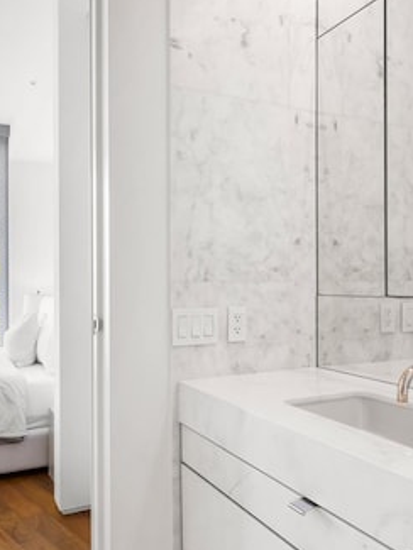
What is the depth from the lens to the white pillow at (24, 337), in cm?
391.0
